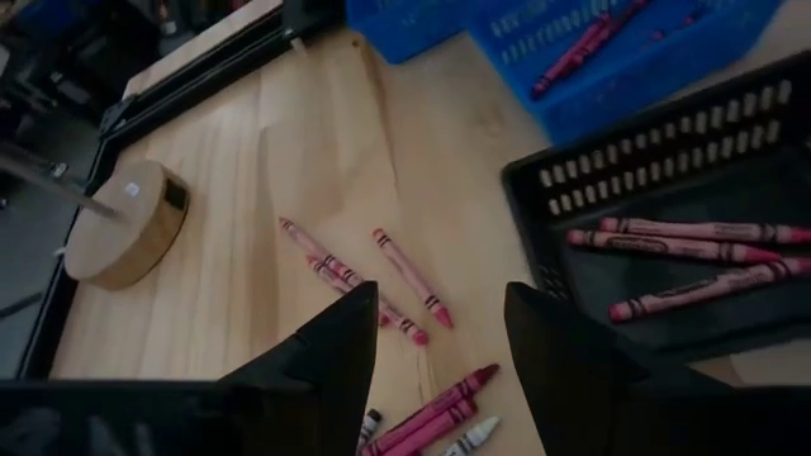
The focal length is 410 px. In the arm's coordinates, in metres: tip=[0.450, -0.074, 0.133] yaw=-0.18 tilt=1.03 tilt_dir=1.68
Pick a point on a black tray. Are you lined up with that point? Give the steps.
Black tray: at (705, 160)
Spot straight below the gripper: (538, 403)
Offset right in the picture ≈ 0.110 m
Offset up in the picture ≈ 0.107 m
Picture right, in the arm's axes = (cos(yaw), sin(yaw)) = (cos(-0.18), sin(-0.18)) = (0.984, -0.179)
Picture up, in the arm's axes = (-sin(yaw), cos(yaw)) = (0.179, 0.984)
Move = offset right * picture right + offset up * picture up = 0.110 * (0.984, -0.179) + 0.107 * (0.179, 0.984) = (0.127, 0.086) m
New position = tip + move = (0.450, -0.074) + (0.127, 0.086) = (0.577, 0.012) m
Distance to move = sqrt(0.127^2 + 0.086^2) = 0.153 m
Lined up (within 0.02 m)? 0.153 >= 0.02, so no
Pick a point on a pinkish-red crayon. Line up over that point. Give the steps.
Pinkish-red crayon: at (711, 251)
Spot straight below the gripper: (538, 403)
Offset right in the picture ≈ 0.096 m
Offset up in the picture ≈ 0.059 m
Picture right, in the arm's axes = (cos(yaw), sin(yaw)) = (cos(-0.18), sin(-0.18)) = (0.984, -0.179)
Picture up, in the arm's axes = (-sin(yaw), cos(yaw)) = (0.179, 0.984)
Move = offset right * picture right + offset up * picture up = 0.096 * (0.984, -0.179) + 0.059 * (0.179, 0.984) = (0.105, 0.041) m
New position = tip + move = (0.450, -0.074) + (0.105, 0.041) = (0.555, -0.033) m
Distance to move = sqrt(0.105^2 + 0.041^2) = 0.113 m
Lined up before the move (within 0.02 m)? 0.113 >= 0.02, so no
